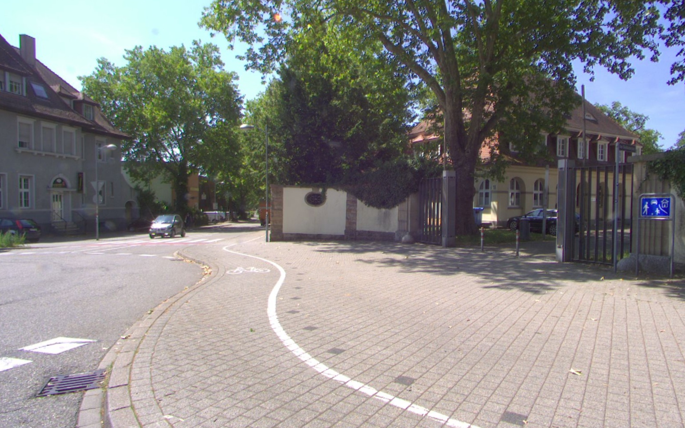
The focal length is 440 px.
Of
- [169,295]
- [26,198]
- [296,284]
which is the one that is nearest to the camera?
[169,295]

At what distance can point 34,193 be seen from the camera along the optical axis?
3253cm

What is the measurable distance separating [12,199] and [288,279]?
97.8 ft

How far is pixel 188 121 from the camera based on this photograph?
1889 inches

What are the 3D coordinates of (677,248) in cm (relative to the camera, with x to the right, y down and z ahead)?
(802, 79, 991)

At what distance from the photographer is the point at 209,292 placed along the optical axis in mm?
8205

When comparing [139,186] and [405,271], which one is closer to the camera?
[405,271]

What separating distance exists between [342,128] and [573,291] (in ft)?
54.4

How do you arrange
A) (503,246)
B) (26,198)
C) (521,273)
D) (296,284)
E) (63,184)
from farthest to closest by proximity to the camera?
(63,184), (26,198), (503,246), (521,273), (296,284)

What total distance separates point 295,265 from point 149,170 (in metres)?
39.6

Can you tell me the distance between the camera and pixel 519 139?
77.2 feet

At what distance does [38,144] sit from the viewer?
32.7m

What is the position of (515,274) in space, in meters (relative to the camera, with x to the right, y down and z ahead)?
(4.22, 1.43, 10.41)

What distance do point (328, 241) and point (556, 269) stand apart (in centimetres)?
1226

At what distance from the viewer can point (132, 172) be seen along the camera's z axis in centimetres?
4826

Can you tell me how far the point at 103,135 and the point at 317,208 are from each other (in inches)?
1095

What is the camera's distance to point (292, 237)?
896 inches

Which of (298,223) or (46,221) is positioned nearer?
(298,223)

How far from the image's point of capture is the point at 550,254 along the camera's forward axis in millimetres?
15213

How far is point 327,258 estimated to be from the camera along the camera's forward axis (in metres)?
14.2

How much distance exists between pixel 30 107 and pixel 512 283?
3432 centimetres

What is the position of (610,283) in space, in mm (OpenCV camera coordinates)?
(5778, 1426, 9013)

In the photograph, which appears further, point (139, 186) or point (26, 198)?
point (139, 186)
